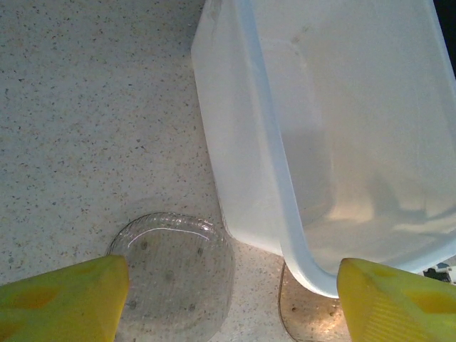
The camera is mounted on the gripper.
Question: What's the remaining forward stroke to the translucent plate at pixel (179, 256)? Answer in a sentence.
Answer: The forward distance from the fingertips along the gripper's axis to the translucent plate at pixel (179, 256) is 17.3cm.

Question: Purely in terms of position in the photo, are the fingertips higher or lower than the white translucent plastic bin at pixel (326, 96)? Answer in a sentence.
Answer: In the photo, the fingertips appear lower than the white translucent plastic bin at pixel (326, 96).

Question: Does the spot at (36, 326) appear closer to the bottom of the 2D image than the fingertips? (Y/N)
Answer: Y.

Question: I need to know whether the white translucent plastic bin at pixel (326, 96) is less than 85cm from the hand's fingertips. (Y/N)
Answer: Y

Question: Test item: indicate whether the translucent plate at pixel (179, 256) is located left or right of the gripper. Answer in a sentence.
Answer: Relative to my fingers, the translucent plate at pixel (179, 256) is on my left.

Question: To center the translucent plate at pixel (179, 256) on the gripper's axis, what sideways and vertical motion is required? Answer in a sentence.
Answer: The alignment correction needed for the translucent plate at pixel (179, 256) in the gripper's frame is 6.0cm left and 16.2cm down.

